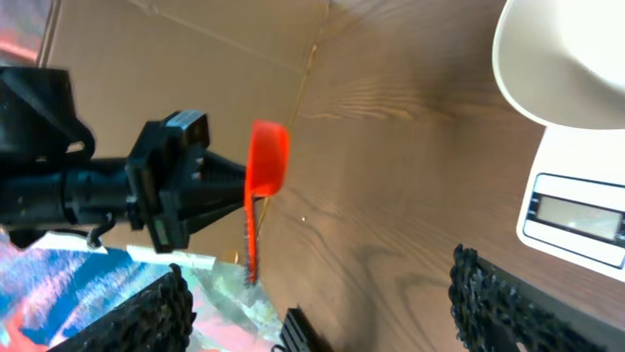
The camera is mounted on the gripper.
(1) Please report the distance between the fingertips and the display.
[A] 0.160 metres [B] 0.365 metres [C] 0.241 metres [D] 0.553 metres
Solution: C
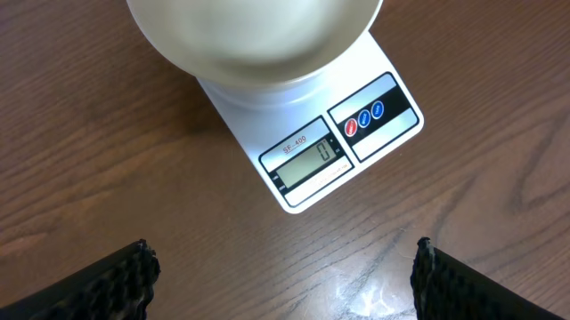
(2) Please report the distance between the fingertips and the scale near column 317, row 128.
[A] 0.025 metres [B] 0.091 metres [C] 0.171 metres [D] 0.048 metres
Solution: C
